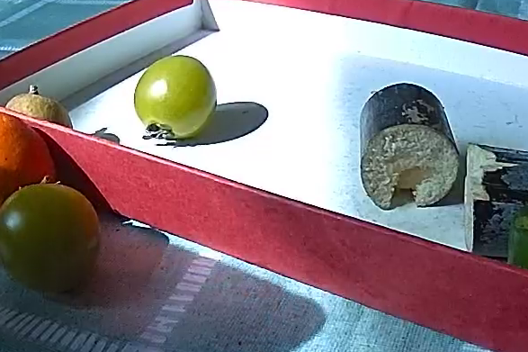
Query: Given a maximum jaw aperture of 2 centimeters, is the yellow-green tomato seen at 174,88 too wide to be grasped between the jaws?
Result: yes
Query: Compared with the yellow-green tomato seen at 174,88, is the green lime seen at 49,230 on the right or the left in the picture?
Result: left
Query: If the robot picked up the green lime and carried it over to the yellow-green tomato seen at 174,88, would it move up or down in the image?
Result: up
